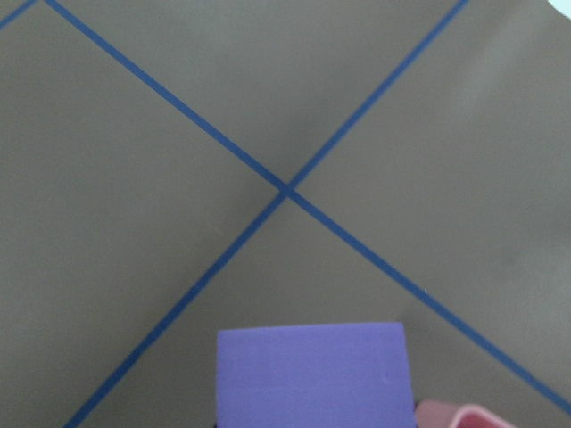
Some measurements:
**Question:** How much distance separates the camera from the point at (158,104) in millimetres?
**Answer:** 474 mm

**Question:** The point at (199,68) is how far from the camera in millimetres?
**Answer:** 489 mm

**Question:** Find the depth of the point at (121,160). (Unit: millimetres)
**Answer:** 453 mm

